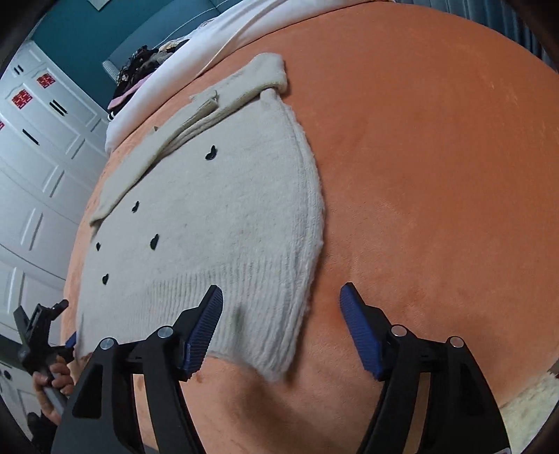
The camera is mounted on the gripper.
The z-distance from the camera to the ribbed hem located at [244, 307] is 13.7 cm.
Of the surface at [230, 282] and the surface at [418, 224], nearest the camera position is the surface at [418, 224].
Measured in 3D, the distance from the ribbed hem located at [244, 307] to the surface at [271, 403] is 6.8 cm.
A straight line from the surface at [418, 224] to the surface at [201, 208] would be 18.9 cm long.
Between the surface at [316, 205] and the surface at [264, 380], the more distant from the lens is the surface at [316, 205].
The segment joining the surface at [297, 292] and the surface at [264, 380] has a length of 6.4 cm.
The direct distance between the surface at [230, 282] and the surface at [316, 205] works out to 8.3 cm.
